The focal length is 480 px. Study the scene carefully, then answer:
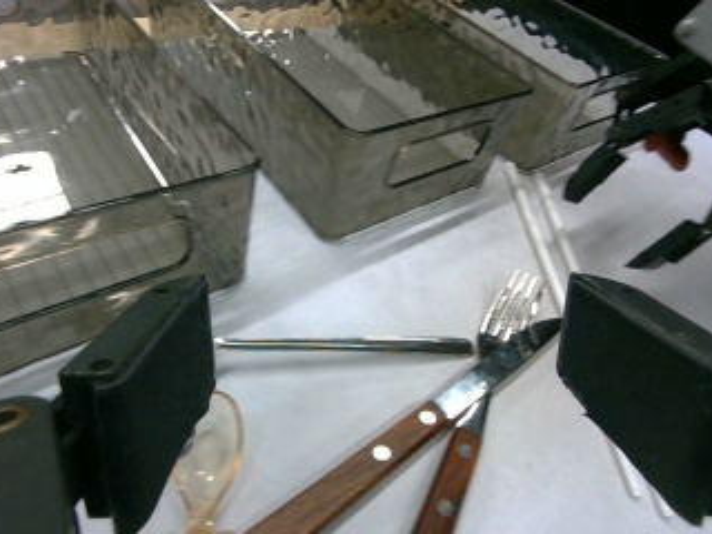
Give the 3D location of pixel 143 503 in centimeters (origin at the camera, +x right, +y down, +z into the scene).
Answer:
(-3.1, 3.4, 6.9)

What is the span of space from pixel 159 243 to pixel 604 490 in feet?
0.81

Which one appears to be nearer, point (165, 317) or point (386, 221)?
point (165, 317)

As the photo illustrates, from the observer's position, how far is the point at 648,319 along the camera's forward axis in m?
0.08

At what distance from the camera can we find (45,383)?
19.4cm

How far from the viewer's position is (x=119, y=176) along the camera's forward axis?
11.11 inches

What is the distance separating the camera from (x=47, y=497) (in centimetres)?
4.8

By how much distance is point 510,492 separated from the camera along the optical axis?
0.21 meters

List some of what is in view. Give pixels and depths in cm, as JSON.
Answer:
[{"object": "translucent amber spoon", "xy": [212, 452], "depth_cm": 19.3}, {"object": "fork", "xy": [508, 305], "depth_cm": 28.1}, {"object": "metal spoon", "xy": [345, 343], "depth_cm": 23.5}, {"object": "wooden-handled knife", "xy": [401, 434], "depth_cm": 20.5}]

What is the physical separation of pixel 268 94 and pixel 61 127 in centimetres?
14.0

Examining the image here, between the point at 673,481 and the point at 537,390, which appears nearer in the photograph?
the point at 673,481

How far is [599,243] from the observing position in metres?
0.34

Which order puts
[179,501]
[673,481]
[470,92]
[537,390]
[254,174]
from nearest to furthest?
[673,481]
[179,501]
[254,174]
[537,390]
[470,92]

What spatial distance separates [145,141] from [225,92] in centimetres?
6.0

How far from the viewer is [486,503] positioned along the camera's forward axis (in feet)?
0.66

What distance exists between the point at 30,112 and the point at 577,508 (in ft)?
1.25

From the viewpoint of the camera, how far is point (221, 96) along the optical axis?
0.32m

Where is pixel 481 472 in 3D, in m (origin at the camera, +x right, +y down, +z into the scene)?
(0.055, 0.090, 0.211)
